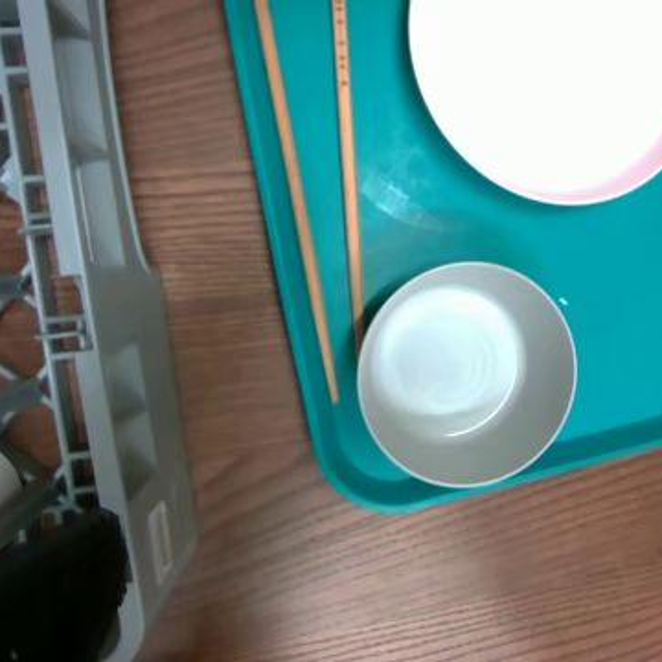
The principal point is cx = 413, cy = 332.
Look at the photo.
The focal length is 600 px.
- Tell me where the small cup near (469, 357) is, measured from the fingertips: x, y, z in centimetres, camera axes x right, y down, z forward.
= (3.5, -1.9, 26.4)
